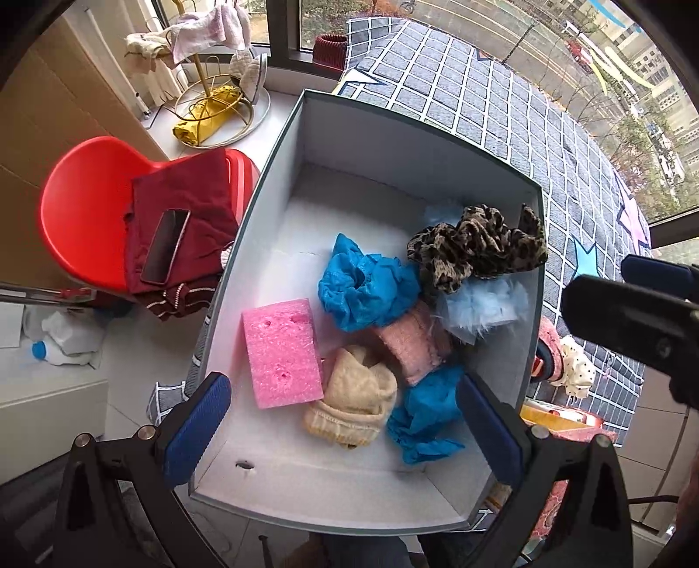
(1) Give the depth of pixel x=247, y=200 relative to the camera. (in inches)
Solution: 19.7 in
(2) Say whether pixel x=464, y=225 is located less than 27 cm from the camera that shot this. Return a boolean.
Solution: true
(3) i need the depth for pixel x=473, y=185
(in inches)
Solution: 7.9 in
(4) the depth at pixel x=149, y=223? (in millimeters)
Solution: 442 mm
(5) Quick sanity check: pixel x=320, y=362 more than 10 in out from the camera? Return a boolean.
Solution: false
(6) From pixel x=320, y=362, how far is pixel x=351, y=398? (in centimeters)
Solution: 3.6 cm
